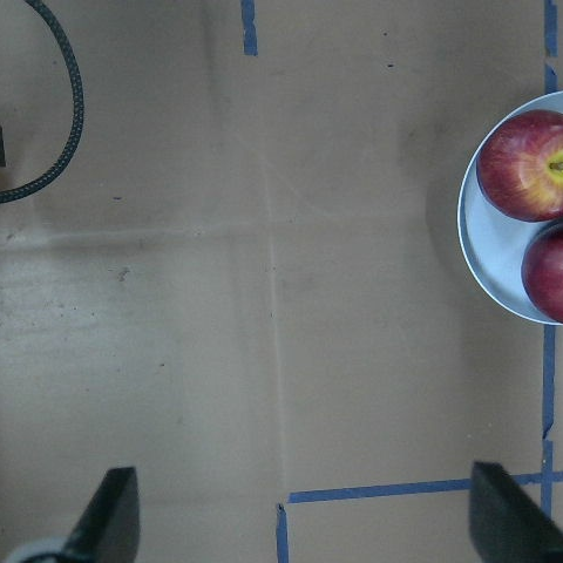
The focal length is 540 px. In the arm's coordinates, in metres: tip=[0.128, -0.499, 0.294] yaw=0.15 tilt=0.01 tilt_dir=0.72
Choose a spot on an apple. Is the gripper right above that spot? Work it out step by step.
Apple: at (537, 163)
Going straight down, the gripper lands at: (272, 321)
Offset right in the picture ≈ 0.181 m
Offset up in the picture ≈ 0.117 m
Picture right, in the arm's axes = (cos(yaw), sin(yaw)) = (cos(0.15), sin(0.15)) = (0.989, 0.149)
Picture up, in the arm's axes = (-sin(yaw), cos(yaw)) = (-0.149, 0.989)
Move = offset right × picture right + offset up × picture up = 0.181 × (0.989, 0.149) + 0.117 × (-0.149, 0.989) = (0.162, 0.143) m
Goal = tip + move = (0.128, -0.499) + (0.162, 0.143) = (0.290, -0.356) m
Distance to move = √(0.162² + 0.143²) = 0.216 m
Lined up (within 0.02 m)? 0.216 ≥ 0.02, so no
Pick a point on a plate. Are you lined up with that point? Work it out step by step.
Plate: at (494, 239)
Going straight down, the gripper lands at: (272, 321)
Offset right in the picture ≈ 0.181 m
Offset up in the picture ≈ 0.065 m
Picture right, in the arm's axes = (cos(yaw), sin(yaw)) = (cos(0.15), sin(0.15)) = (0.989, 0.149)
Picture up, in the arm's axes = (-sin(yaw), cos(yaw)) = (-0.149, 0.989)
Move = offset right × picture right + offset up × picture up = 0.181 × (0.989, 0.149) + 0.065 × (-0.149, 0.989) = (0.169, 0.091) m
Goal = tip + move = (0.128, -0.499) + (0.169, 0.091) = (0.297, -0.408) m
Distance to move = √(0.169² + 0.091²) = 0.192 m
Lined up (within 0.02 m)? 0.192 ≥ 0.02, so no
